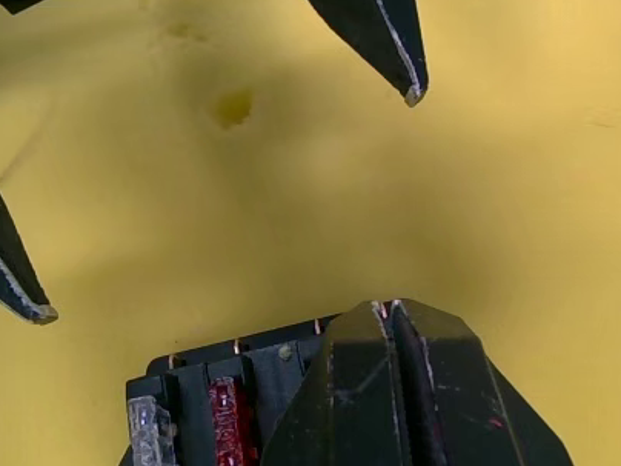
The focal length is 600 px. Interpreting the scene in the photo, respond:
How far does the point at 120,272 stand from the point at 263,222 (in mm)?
37

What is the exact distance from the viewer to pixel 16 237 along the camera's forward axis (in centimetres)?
9.9

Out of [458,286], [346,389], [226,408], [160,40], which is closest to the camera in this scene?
[346,389]

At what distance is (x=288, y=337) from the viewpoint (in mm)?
126

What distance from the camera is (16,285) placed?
91 mm

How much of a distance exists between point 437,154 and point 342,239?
33mm

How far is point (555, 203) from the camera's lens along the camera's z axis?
0.14 m

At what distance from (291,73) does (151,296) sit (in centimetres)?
7.2

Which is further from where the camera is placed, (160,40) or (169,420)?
(160,40)

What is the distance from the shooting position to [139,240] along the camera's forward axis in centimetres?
15.3

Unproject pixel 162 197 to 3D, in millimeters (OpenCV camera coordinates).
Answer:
(-38, -9, 158)

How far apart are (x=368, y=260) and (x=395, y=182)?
2.2cm

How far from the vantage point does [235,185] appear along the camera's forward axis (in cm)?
15.7

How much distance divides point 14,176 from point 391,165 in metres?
0.10

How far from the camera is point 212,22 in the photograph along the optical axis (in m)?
0.18

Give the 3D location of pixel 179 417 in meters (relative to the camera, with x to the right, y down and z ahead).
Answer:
(-0.024, 0.034, 0.111)

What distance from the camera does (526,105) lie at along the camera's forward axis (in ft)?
0.51

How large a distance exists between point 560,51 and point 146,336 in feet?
0.42

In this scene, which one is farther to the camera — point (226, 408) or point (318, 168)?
point (318, 168)

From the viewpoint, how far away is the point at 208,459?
10.7 centimetres

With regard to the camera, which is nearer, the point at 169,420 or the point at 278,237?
the point at 169,420

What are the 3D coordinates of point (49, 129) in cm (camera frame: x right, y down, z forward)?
(-7.2, -2.8, 17.2)

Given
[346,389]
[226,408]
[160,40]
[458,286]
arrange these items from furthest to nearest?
[160,40]
[458,286]
[226,408]
[346,389]
